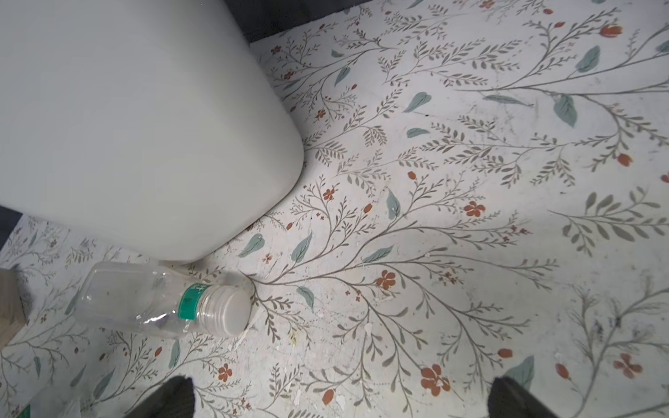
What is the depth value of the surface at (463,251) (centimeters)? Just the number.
23.4
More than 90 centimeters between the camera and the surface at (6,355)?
No.
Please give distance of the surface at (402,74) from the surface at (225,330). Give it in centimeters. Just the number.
30.8
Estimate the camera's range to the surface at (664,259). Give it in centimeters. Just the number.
18.2
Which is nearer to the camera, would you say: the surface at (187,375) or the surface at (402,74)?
surface at (187,375)
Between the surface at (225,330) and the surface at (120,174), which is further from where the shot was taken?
surface at (225,330)
